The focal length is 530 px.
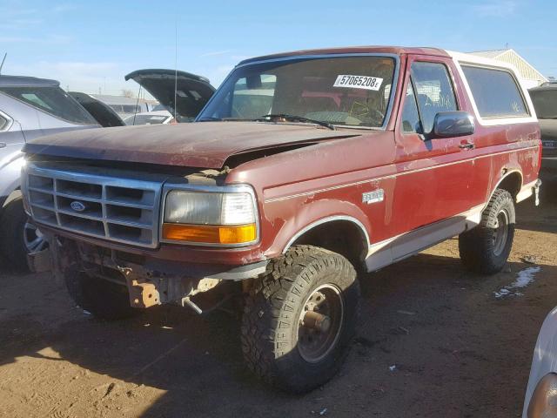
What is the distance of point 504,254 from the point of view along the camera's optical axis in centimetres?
540

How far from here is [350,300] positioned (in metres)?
3.31

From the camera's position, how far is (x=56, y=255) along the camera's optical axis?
131 inches

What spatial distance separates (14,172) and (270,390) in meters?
3.56

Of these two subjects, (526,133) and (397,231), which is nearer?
(397,231)

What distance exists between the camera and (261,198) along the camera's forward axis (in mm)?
2637

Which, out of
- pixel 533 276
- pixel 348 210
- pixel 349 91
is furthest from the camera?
pixel 533 276

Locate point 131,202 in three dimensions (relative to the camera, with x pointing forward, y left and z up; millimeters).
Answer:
(2730, 751, 33)

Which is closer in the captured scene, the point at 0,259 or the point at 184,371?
the point at 184,371

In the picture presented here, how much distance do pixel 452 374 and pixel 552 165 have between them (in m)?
6.89

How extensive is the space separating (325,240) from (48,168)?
1.79 m

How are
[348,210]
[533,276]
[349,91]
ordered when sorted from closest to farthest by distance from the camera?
[348,210], [349,91], [533,276]

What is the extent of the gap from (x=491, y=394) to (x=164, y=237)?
2.10 meters

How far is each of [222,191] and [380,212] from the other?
133 cm

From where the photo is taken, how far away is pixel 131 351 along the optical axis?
3.73m

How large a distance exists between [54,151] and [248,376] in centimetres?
183

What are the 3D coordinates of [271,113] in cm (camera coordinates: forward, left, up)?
(410, 6, 73)

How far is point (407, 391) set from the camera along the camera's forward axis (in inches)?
125

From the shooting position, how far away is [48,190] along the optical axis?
319 centimetres

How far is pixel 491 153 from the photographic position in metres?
4.68

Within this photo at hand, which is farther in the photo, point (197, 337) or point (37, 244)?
point (37, 244)

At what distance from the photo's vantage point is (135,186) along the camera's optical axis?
2.71 meters

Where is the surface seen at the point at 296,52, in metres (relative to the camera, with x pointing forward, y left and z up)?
(4.34, -0.15, 1.27)
